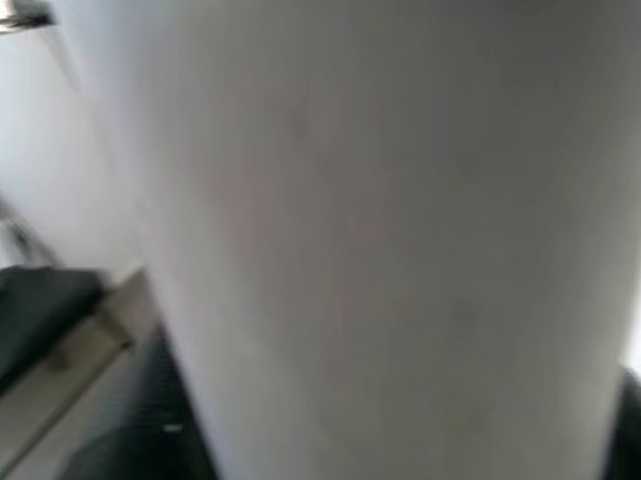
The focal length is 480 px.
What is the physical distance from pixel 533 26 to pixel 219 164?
3.3 cm

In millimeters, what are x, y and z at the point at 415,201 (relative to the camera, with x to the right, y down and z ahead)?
(10, -4, 50)

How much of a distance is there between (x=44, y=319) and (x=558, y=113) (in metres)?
0.960

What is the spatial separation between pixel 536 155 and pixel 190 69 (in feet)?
0.118

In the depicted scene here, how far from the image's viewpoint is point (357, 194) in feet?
0.164

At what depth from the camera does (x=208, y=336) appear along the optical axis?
6.4 cm

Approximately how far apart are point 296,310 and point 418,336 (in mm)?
14

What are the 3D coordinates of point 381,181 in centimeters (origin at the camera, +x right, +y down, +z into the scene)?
(0.6, -0.6, 4.9)

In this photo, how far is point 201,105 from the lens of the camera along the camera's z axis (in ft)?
0.164

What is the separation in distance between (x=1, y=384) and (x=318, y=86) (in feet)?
3.097

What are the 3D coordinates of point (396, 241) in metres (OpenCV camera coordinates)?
(0.008, 0.000, 0.052)

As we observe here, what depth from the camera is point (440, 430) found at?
0.205 feet

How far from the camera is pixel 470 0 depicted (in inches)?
1.67

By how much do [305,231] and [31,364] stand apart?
0.938 metres

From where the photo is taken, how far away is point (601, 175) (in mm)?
51

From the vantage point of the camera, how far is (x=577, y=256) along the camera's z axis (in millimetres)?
54

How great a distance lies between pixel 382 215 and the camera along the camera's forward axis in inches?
2.00

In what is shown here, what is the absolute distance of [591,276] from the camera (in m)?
0.056
